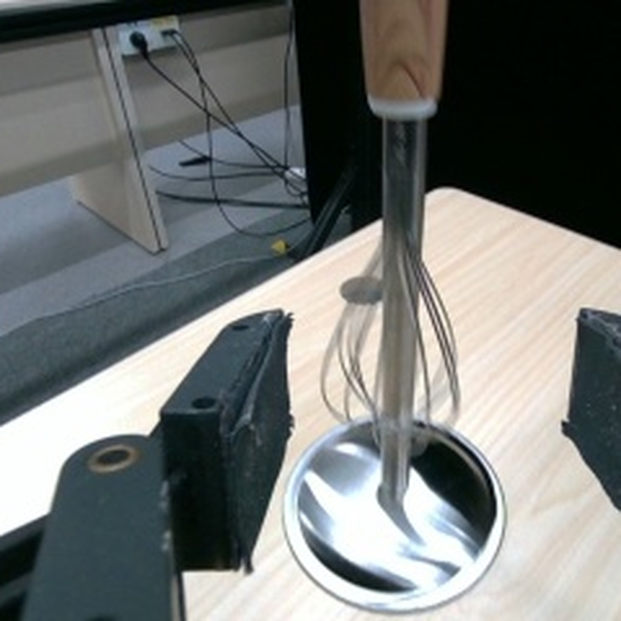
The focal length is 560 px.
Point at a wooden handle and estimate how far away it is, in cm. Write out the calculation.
Location: (415, 60)
Opposite edges: (363, 59), (441, 59)
Span in pixels = 441 − 363 = 78 px
Real span ≈ 2.1 cm
Distance from the camera = focal length × real span / span in pixels = 560 × 2.1 / 78 = 15.1 cm
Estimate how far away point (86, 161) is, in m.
1.531
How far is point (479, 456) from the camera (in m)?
0.407
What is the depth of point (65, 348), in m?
1.449
